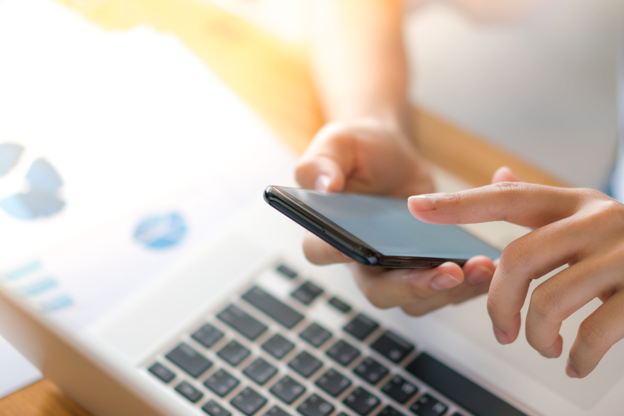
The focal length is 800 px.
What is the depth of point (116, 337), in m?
0.419
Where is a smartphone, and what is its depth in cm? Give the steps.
Pixel: (376, 229)
Edge pixels: (264, 197), (498, 257)
Apparent size = sqrt((498 - 264)**2 + (257 - 197)**2) = 242 px
True size ~ 11.3 cm
Distance = focal length * true size / apparent size = 800 * 11.3 / 242 = 37.4 cm
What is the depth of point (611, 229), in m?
0.353
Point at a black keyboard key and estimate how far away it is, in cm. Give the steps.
Pixel: (273, 307)
Edge pixels: (247, 291), (298, 322)
Apparent size = sqrt((298 - 247)**2 + (322 - 291)**2) = 60 px
True size ~ 3.2 cm
Distance = focal length * true size / apparent size = 800 * 3.2 / 60 = 42.7 cm
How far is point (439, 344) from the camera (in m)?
0.425
